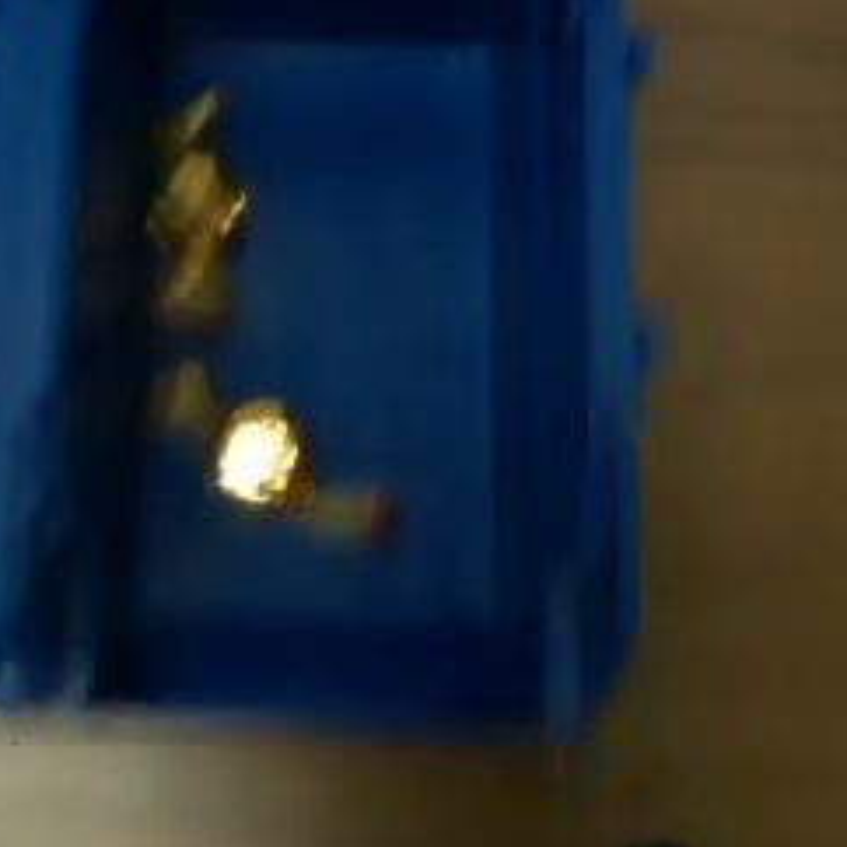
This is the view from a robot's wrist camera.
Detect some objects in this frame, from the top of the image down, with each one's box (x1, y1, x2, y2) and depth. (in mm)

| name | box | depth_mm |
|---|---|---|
| gold wrapped candy | [147, 91, 248, 332] | 265 |
| gold wrapped candy | [154, 360, 396, 542] | 257 |

